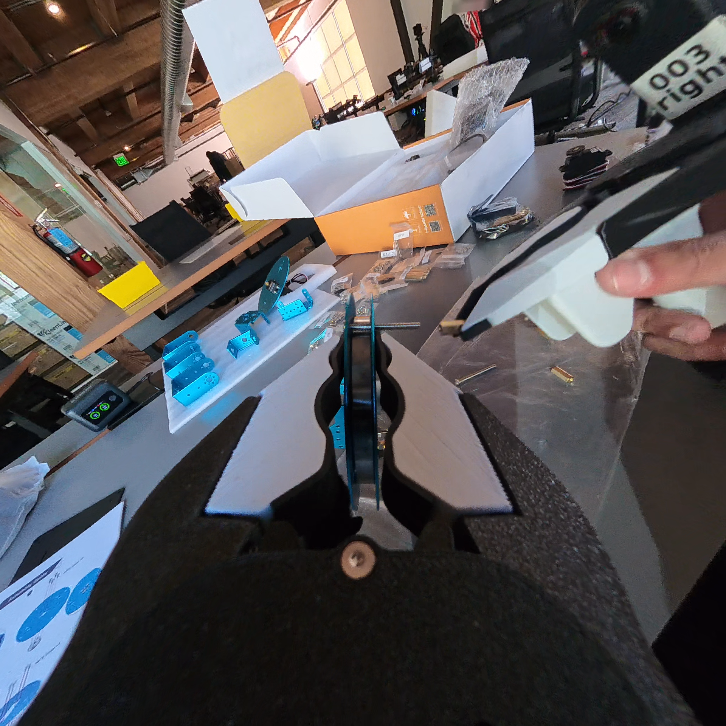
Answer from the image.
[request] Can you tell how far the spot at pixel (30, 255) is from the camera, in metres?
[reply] Approx. 1.860 metres
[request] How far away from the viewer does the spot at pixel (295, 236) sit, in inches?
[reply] Approx. 52.1 inches
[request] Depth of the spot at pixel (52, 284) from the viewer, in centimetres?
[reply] Approx. 195.7 centimetres
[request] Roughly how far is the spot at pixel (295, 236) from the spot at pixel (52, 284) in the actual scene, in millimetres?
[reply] Approx. 1815 millimetres
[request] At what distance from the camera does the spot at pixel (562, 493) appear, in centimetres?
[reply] Approx. 6.7 centimetres
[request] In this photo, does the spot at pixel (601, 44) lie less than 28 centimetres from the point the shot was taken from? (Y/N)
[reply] Y
